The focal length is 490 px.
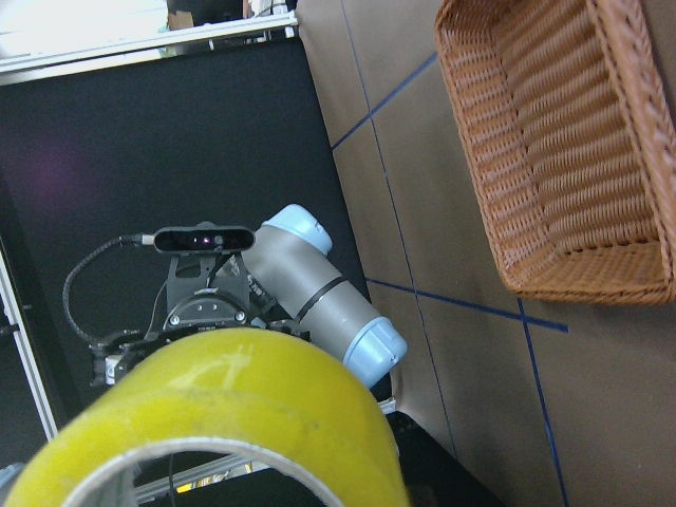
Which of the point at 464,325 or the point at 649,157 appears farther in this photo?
the point at 464,325

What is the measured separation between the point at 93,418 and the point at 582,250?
51.7 centimetres

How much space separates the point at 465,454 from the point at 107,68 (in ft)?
4.35

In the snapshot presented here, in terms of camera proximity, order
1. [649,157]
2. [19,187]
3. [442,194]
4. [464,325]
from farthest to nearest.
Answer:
1. [19,187]
2. [464,325]
3. [442,194]
4. [649,157]

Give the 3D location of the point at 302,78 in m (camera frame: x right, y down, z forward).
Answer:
(-0.108, -0.512, 1.442)

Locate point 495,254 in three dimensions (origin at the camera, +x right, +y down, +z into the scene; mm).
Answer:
(187, 3, 583)

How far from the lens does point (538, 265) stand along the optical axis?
56.3 cm

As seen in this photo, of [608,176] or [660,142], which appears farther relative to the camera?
[608,176]

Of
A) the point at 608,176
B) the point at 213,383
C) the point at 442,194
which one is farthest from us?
the point at 442,194

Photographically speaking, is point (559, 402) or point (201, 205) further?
point (201, 205)

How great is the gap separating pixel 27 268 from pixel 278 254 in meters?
1.02

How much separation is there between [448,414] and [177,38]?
119.4 centimetres

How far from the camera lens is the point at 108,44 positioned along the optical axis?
129.5cm

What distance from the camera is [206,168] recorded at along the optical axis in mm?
1388

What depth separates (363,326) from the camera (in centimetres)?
59.0

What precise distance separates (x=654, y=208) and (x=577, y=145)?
0.15m

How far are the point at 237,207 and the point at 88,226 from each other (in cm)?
39.9

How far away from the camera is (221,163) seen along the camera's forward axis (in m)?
1.40

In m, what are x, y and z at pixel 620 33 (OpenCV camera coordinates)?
(0.204, -0.159, 0.353)

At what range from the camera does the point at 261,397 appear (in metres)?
0.11

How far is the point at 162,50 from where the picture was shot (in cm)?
133.9

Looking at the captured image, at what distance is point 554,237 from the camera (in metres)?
0.56

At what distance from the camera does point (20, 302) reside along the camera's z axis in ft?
4.08
